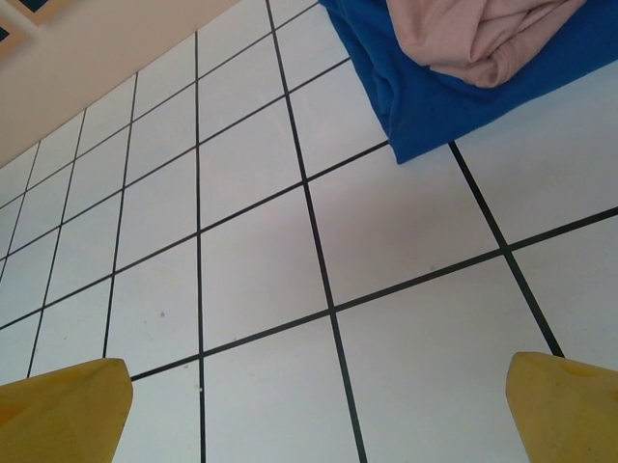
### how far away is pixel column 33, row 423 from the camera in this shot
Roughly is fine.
6 centimeters.

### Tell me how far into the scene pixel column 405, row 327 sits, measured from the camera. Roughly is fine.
20 centimeters.

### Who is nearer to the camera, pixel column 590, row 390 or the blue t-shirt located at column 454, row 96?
Pixel column 590, row 390.

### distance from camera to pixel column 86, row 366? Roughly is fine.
8 centimeters.

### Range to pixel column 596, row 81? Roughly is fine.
21 centimeters.

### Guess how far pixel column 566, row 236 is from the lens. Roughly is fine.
18 centimeters.

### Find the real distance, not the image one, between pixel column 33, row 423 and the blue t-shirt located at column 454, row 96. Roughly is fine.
24 centimeters.

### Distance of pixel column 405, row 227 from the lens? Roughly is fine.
23 centimeters.

